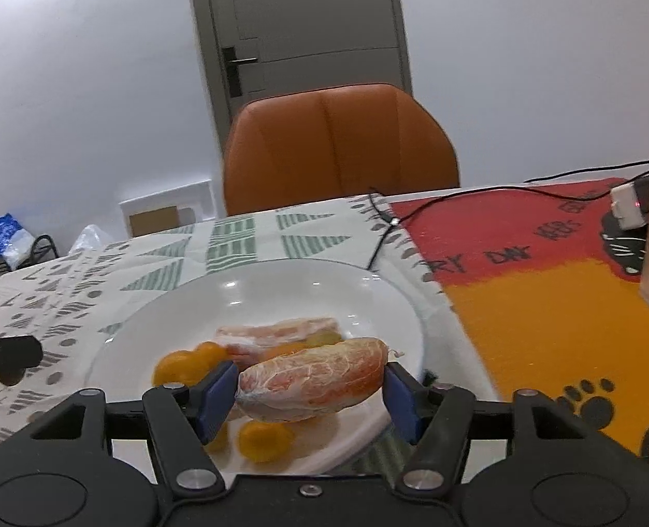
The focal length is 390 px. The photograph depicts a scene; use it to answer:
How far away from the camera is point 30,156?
4.785ft

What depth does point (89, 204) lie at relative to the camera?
5.318 ft

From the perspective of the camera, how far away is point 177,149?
1591 millimetres

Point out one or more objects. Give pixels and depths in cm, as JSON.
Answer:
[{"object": "patterned tablecloth", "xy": [41, 307], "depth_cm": 37.5}, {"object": "peeled grapefruit segment", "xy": [279, 334], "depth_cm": 24.3}, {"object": "white plate", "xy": [399, 296], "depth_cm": 23.8}]

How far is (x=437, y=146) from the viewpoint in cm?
73.8

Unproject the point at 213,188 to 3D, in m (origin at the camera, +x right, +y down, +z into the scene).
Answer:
(-0.500, -0.340, 1.675)

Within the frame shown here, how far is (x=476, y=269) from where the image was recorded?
336mm

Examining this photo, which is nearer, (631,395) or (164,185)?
(631,395)

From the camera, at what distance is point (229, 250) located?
424 millimetres

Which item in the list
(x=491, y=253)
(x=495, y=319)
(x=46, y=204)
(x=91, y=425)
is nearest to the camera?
(x=91, y=425)

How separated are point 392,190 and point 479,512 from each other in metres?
0.783

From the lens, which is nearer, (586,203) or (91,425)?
(91,425)

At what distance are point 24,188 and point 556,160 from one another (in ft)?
7.277

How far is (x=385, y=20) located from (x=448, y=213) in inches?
56.16

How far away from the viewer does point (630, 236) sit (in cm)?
34.6

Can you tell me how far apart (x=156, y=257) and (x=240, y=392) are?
368 mm

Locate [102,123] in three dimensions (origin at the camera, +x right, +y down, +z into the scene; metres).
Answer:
(-1.010, -0.650, 1.479)

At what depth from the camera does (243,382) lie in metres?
0.125
